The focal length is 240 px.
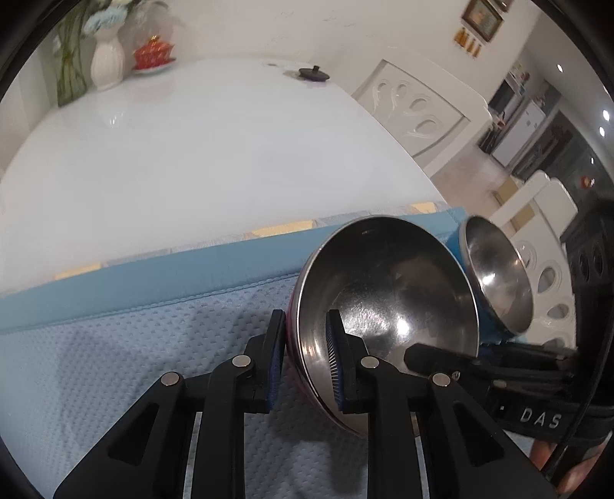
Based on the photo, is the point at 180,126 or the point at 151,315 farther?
the point at 180,126

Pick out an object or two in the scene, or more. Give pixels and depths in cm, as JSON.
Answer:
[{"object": "glossy white table", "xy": [211, 154], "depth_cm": 22.8}, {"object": "pink bowl", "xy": [388, 307], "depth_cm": 16.1}, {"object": "blue bowl", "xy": [499, 280], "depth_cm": 18.0}]

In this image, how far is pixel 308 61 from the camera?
20.94 inches

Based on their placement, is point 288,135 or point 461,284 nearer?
point 461,284

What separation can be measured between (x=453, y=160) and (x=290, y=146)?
1.089 feet

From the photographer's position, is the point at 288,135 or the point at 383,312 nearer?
the point at 383,312

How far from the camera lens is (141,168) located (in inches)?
7.68

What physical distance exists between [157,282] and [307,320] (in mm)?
103

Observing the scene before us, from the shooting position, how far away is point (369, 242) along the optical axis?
0.468 feet

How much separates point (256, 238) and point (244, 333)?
0.230 feet

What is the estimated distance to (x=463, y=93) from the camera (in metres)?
0.298

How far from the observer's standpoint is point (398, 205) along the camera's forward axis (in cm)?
25.7

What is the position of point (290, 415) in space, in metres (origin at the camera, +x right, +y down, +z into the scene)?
(-0.008, 0.097, 0.119)

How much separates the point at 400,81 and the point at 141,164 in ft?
1.856

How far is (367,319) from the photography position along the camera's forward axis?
0.516 ft

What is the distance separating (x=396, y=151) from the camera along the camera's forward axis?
0.341 metres

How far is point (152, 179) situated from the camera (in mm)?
191

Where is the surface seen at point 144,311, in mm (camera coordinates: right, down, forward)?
(-105, 36, 125)
